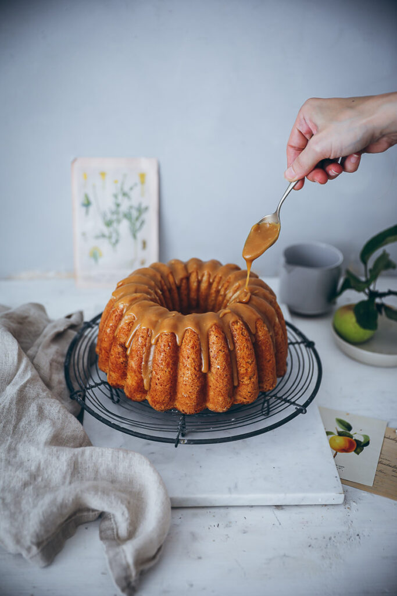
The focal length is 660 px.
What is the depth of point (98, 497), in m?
0.636
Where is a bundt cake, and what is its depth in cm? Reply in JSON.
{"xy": [193, 337], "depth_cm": 70.0}
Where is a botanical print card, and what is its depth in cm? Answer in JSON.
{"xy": [114, 218], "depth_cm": 99.6}
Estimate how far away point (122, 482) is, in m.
0.660
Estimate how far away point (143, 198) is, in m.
0.986
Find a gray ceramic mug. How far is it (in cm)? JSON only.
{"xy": [309, 277], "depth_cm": 92.2}
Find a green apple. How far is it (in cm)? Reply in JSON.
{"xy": [350, 325], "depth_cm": 87.9}
